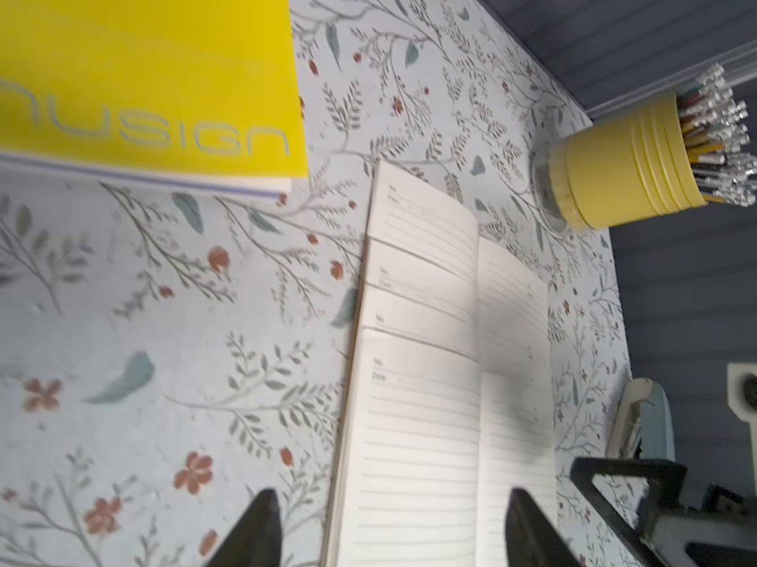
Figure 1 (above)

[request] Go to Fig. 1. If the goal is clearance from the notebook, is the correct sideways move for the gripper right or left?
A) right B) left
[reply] A)
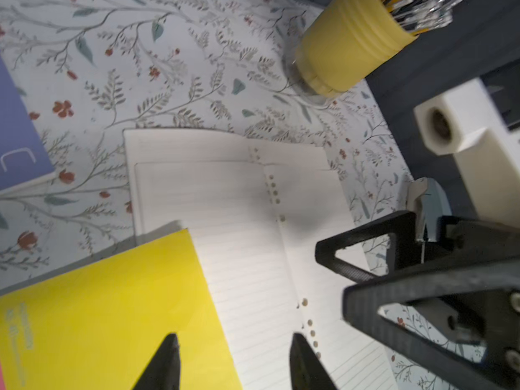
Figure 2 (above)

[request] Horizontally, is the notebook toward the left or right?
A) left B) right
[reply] A)
